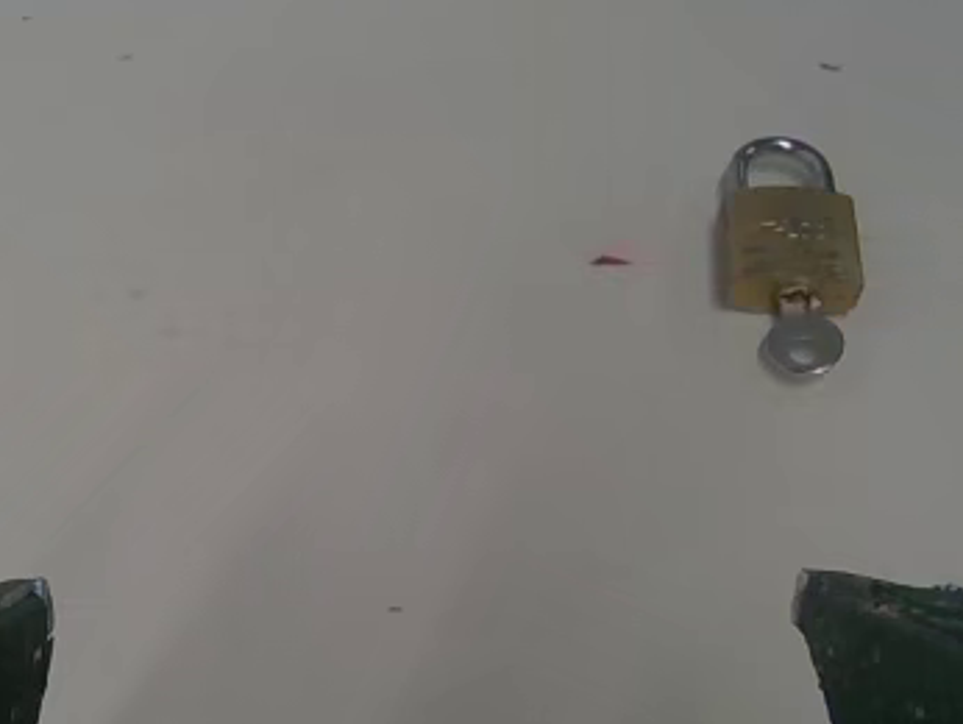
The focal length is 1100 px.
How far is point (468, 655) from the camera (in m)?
0.147
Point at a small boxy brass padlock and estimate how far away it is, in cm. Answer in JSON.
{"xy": [789, 249], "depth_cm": 17.4}
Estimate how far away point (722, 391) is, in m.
0.172
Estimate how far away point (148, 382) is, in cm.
17.5
